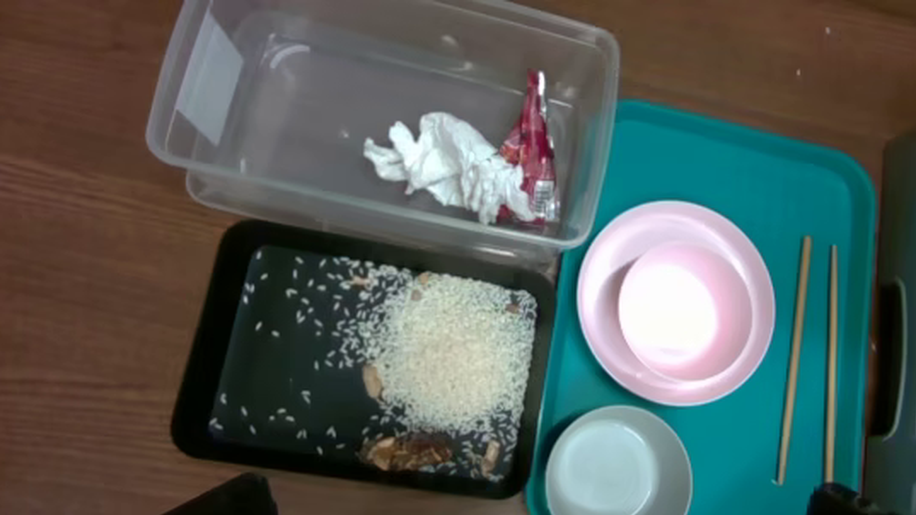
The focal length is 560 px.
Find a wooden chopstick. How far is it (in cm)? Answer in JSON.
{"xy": [804, 265], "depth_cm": 53.9}
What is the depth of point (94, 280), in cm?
44.5
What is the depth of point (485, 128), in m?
0.512
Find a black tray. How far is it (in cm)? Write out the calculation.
Location: (265, 376)
Endpoints: (197, 333), (541, 394)
Size in the image = sqrt((541 - 197)**2 + (394 - 333)**2) = 349 px
Physical size ~ 27.6 cm
Depth = focal length * physical size / size in the image = 560 * 27.6 / 349 = 44.3 cm
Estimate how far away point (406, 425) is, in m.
0.462
